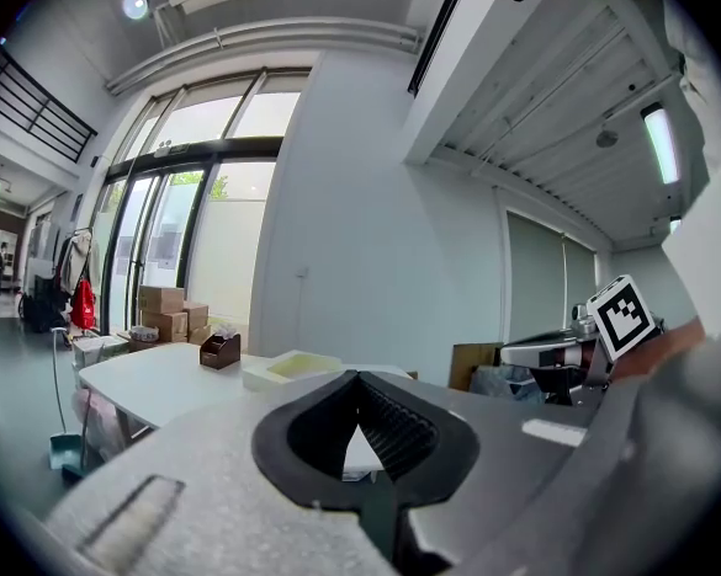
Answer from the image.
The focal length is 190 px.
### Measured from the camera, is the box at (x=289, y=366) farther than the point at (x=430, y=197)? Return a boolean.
False

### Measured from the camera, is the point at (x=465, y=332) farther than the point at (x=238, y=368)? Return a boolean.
True

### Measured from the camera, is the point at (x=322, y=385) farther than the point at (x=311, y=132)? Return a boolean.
False

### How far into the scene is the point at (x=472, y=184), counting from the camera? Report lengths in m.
1.66

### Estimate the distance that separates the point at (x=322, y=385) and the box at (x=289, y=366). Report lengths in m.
0.71

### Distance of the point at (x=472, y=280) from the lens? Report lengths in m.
1.59

